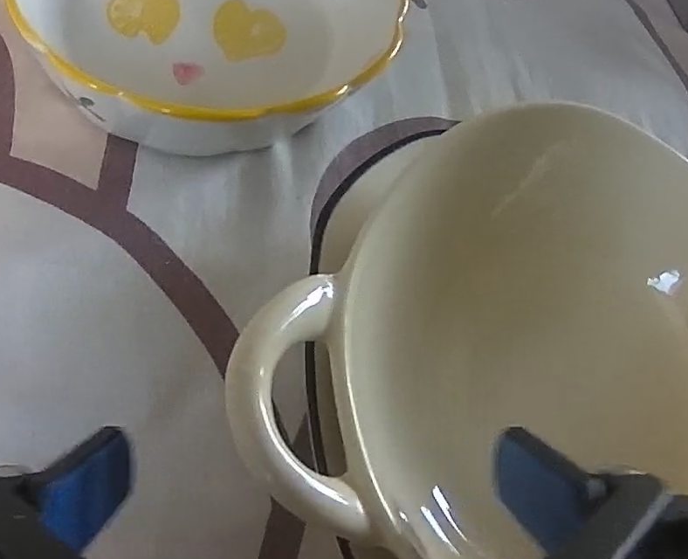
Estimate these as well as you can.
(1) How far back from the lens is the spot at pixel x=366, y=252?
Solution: 0.162 meters
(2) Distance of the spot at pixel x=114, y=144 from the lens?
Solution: 0.220 meters
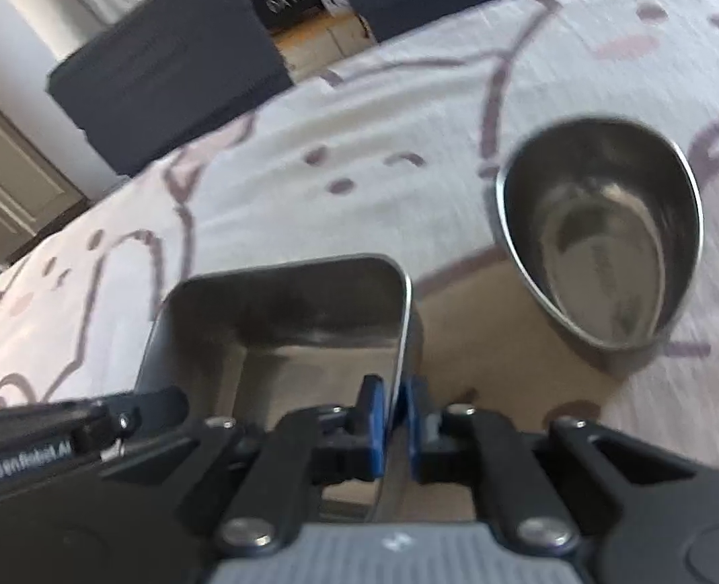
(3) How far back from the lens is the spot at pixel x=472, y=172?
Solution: 0.281 meters
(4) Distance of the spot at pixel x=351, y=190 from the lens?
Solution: 0.319 meters
